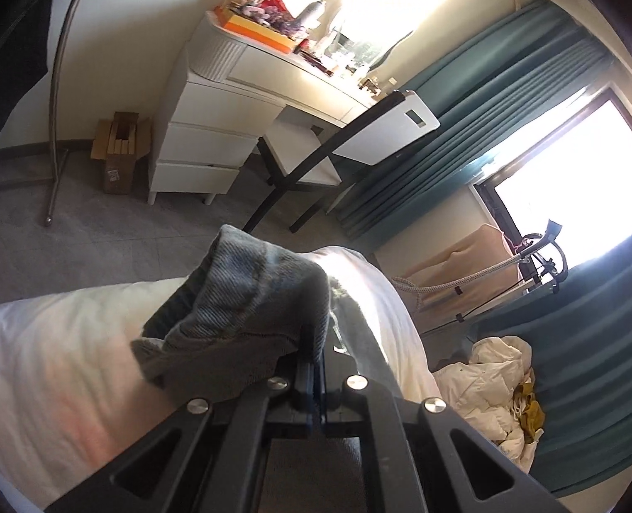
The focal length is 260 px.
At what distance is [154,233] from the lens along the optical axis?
2.675 ft

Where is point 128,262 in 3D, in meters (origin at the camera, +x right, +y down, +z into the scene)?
(-0.638, 0.015, 0.699)

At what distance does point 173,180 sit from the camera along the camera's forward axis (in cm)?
78.7

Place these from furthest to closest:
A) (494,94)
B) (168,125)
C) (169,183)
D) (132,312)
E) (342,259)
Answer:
(494,94) > (169,183) > (168,125) > (342,259) > (132,312)

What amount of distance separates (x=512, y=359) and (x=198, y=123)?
1401 millimetres

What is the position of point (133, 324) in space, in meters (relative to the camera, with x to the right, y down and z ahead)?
(-0.170, 0.061, 0.187)

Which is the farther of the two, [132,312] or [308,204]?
[308,204]

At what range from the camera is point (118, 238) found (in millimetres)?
704

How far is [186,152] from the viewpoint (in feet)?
2.31

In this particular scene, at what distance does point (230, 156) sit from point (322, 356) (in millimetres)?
877

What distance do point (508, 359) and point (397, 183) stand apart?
1.07 meters

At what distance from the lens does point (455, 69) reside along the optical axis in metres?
1.00

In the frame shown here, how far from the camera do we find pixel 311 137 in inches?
44.58

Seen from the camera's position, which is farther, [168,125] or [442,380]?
[442,380]

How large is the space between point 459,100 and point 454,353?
1.39 meters

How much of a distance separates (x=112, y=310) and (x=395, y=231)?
144.1 centimetres

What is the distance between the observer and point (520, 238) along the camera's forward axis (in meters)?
1.03

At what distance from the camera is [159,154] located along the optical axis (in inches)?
25.83

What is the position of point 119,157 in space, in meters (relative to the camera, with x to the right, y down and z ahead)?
(-0.678, -0.354, 0.638)

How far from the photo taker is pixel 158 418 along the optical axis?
0.471 feet

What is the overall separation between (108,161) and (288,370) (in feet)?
3.18

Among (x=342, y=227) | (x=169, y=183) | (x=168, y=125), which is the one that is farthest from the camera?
(x=342, y=227)

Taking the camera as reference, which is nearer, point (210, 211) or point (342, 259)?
point (342, 259)
